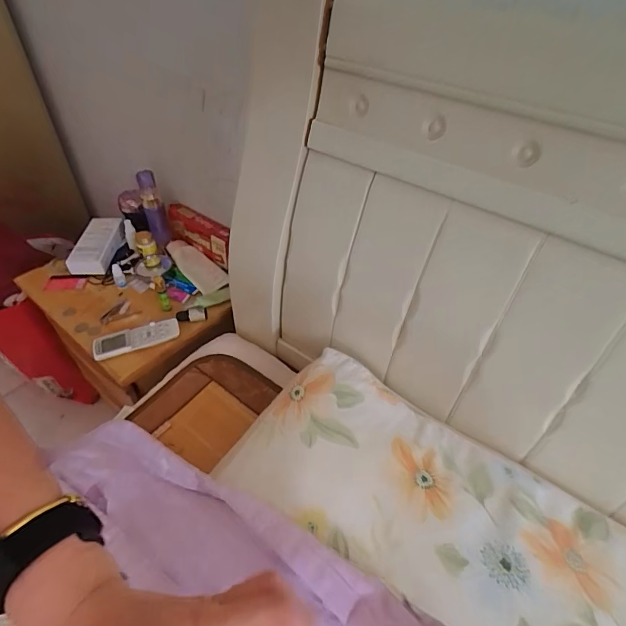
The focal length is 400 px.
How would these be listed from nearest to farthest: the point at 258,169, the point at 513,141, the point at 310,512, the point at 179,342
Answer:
the point at 513,141
the point at 310,512
the point at 179,342
the point at 258,169

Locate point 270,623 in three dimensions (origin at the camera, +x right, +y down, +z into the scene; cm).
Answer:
(-2.1, 15.6, 20.3)

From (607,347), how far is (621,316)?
36 millimetres

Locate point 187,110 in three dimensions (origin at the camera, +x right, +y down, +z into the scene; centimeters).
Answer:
(-24.0, -38.9, 77.6)

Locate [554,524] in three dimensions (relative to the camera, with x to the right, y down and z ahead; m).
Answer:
(0.276, 0.241, 0.463)

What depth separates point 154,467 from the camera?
567 mm

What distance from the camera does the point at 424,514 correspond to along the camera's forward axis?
0.461 metres

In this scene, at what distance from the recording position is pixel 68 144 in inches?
42.02

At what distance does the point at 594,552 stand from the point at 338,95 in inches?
23.86

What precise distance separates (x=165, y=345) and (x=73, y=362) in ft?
1.687

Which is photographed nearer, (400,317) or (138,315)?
(400,317)

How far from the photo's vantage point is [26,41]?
0.934 meters

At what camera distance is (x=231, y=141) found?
85.0cm

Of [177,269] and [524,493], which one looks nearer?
[524,493]

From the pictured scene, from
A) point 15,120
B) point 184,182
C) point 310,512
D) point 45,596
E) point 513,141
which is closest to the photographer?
point 45,596

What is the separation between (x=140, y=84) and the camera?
74.9cm

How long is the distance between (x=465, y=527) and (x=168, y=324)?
1.983 feet

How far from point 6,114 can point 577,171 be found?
130.5 cm

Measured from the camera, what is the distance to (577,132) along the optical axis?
15.38 inches

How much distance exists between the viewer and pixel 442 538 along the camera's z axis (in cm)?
44.4

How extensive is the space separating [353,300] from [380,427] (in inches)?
6.98

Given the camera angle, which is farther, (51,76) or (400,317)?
(51,76)

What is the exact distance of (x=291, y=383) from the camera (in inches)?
23.54
